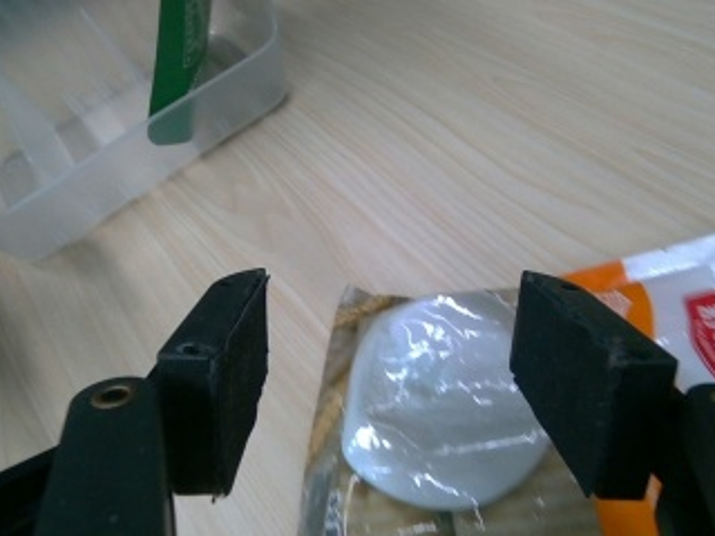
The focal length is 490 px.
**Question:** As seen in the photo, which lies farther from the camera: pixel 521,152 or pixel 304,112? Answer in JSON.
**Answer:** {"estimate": "pixel 304,112"}

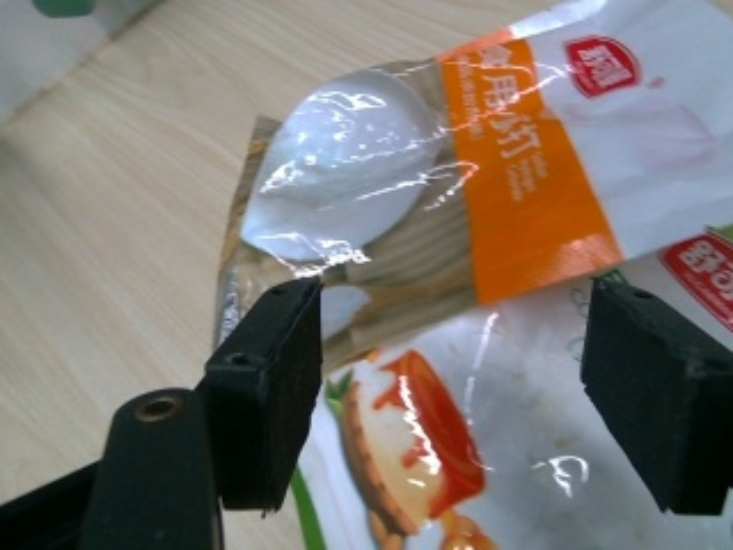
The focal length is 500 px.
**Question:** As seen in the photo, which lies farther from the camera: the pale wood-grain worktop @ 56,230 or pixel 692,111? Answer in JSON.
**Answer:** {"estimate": "pale wood-grain worktop @ 56,230"}

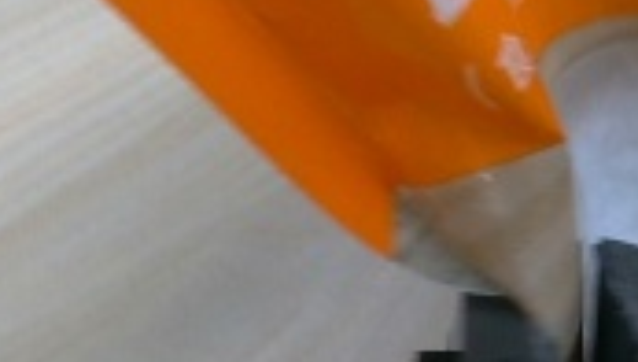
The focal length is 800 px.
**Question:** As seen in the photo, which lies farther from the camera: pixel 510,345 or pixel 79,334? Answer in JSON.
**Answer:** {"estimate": "pixel 79,334"}

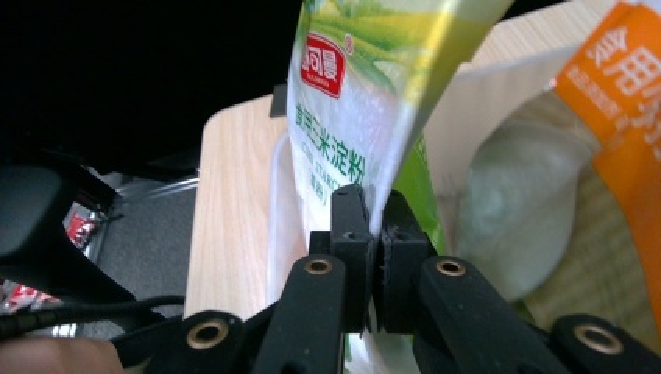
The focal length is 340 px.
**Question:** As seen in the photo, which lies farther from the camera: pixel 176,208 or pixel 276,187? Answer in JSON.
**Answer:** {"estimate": "pixel 176,208"}

